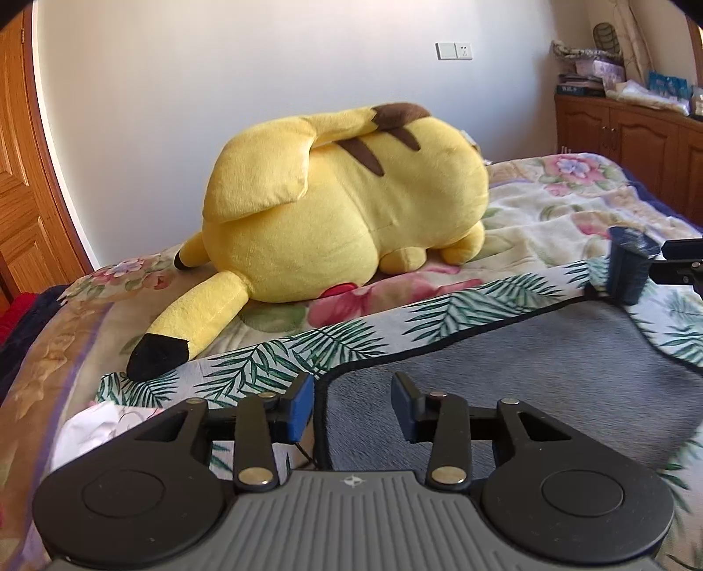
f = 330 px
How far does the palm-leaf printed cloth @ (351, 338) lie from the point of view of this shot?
29.6cm

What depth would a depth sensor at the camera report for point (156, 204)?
123.3cm

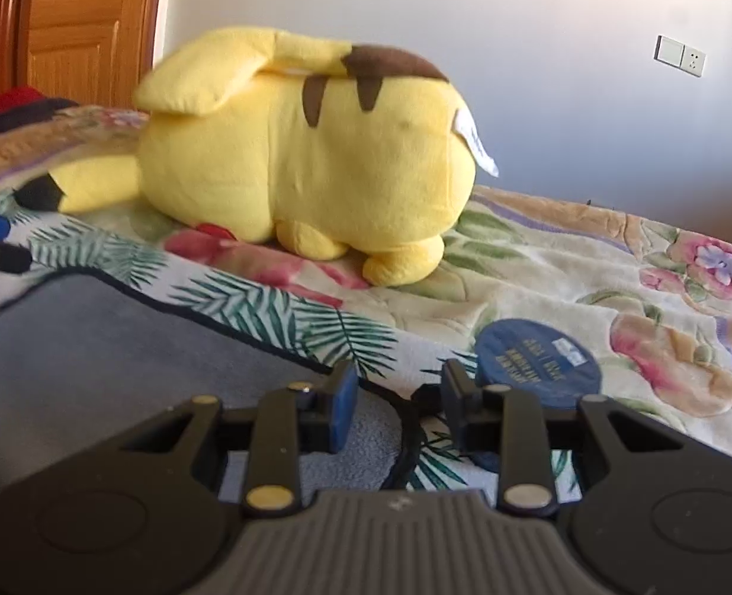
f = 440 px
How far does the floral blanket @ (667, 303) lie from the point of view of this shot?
44.0cm

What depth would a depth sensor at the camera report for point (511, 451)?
6.8cm

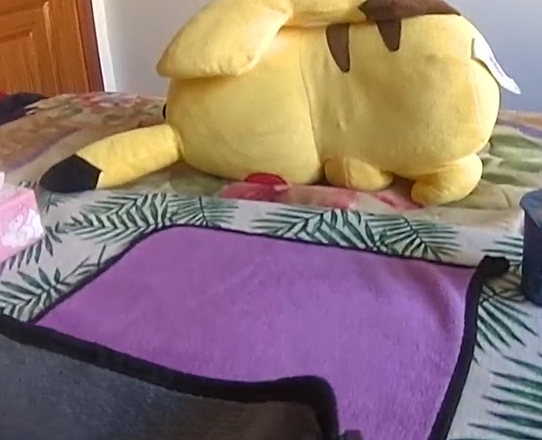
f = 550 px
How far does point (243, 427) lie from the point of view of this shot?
15.9cm

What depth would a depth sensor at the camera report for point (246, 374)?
30.4cm

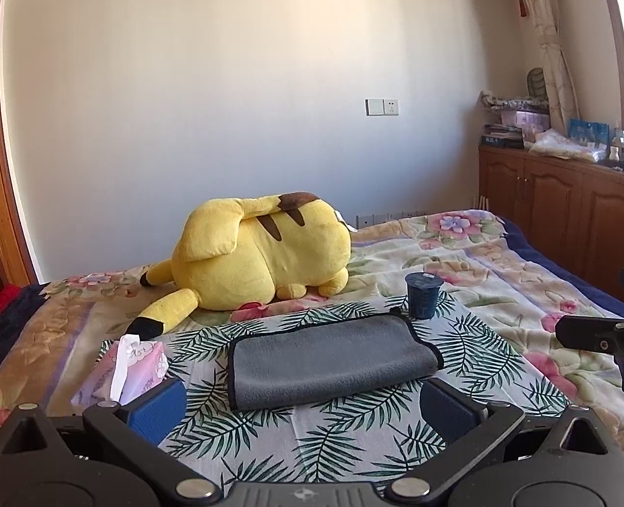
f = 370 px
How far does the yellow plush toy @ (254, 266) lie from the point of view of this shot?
72.3cm

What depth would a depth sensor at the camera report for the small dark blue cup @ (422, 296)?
59.9cm

